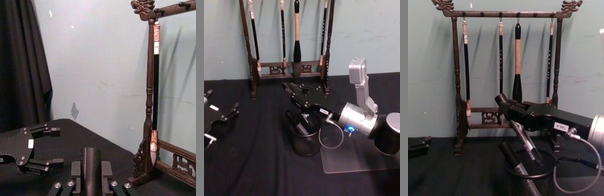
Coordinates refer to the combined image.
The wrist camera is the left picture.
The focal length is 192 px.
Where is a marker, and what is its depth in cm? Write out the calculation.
Pixel: (90, 171)
Edge pixels: (81, 177), (101, 177)
Apparent span = 101 - 81 = 20 px
Real span: about 1.5 cm
Depth = focal length * real span / apparent span = 192 * 1.5 / 20 = 14.4 cm
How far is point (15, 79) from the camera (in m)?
0.893
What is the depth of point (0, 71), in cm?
84.4
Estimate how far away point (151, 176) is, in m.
0.411
